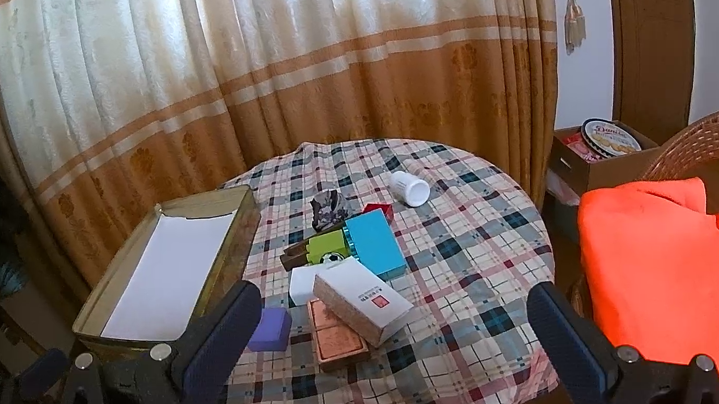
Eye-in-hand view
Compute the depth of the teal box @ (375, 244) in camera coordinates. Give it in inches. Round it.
12 in
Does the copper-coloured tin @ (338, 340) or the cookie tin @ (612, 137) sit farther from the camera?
the cookie tin
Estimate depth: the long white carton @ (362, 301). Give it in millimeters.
240 mm
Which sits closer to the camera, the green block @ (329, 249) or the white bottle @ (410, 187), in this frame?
the green block
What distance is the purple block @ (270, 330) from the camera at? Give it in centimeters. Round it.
25 cm
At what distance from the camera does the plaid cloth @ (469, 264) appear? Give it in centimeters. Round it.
29 cm
